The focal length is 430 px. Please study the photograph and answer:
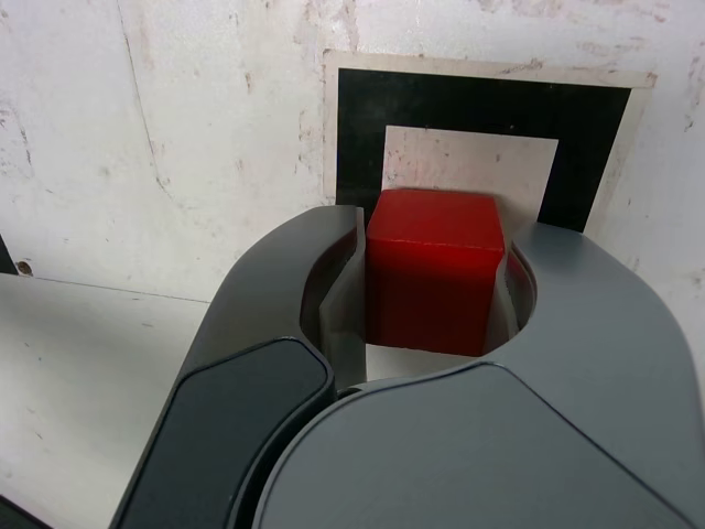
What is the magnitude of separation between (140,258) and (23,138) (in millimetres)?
68

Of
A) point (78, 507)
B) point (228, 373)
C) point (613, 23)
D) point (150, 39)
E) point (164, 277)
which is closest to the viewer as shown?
point (228, 373)

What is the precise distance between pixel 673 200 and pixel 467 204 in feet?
0.253

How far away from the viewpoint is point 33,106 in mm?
173

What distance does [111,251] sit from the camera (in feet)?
0.672

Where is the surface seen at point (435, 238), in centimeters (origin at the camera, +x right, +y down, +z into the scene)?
(2.3, -0.7, 11.6)

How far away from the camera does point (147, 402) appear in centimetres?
25.9

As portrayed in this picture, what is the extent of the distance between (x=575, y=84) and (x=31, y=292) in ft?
0.883

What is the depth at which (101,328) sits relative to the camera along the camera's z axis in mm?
233

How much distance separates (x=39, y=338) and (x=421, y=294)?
23.8 cm

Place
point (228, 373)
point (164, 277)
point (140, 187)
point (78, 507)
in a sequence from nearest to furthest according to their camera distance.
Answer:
point (228, 373), point (140, 187), point (164, 277), point (78, 507)

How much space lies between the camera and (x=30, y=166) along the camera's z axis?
188 millimetres

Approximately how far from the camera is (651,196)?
15.3cm

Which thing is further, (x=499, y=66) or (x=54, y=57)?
(x=54, y=57)

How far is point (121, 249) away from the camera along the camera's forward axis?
0.666ft

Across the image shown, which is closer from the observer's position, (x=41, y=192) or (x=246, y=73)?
(x=246, y=73)

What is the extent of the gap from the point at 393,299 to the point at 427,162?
0.064 m

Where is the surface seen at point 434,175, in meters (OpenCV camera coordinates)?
(0.032, -0.034, 0.162)

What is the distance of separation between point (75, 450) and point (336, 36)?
0.319 metres

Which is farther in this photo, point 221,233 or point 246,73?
point 221,233

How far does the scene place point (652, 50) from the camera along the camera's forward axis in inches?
5.14

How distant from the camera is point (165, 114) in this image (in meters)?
0.166

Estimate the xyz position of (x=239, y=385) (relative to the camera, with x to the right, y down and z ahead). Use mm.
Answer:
(-18, 19, 70)
